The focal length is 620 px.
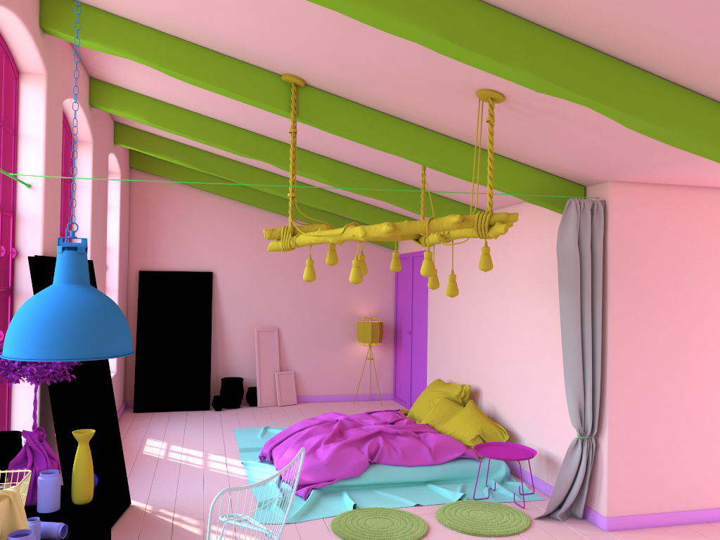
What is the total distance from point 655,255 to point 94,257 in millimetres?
5720

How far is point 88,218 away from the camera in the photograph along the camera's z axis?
6728 mm

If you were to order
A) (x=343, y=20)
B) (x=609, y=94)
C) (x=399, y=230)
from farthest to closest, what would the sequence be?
1. (x=399, y=230)
2. (x=343, y=20)
3. (x=609, y=94)

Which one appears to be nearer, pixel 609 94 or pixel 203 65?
pixel 609 94

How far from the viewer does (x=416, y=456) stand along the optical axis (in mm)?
6425

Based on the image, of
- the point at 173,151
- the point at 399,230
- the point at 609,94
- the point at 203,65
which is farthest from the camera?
the point at 173,151

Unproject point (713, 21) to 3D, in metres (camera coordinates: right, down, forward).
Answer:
(1.59, -1.15, 2.80)

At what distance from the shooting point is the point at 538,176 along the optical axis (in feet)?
17.9

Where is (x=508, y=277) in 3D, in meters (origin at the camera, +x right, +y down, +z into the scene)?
(1.66, 0.00, 6.96)

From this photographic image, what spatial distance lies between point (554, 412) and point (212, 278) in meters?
6.23

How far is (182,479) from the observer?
251 inches

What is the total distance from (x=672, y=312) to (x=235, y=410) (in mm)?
6756

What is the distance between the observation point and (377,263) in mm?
11001

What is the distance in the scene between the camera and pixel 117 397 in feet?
29.9

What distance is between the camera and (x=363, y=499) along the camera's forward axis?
5.87m

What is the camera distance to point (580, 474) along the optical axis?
17.4 ft

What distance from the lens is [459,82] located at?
415cm

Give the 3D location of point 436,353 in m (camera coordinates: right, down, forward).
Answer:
(1.11, 1.11, 9.08)

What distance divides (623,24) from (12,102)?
4.18 metres

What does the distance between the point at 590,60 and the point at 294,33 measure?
1898 mm

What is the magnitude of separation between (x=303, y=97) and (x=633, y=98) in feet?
8.35

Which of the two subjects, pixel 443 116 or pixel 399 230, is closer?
pixel 399 230

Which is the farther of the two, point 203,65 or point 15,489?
point 203,65
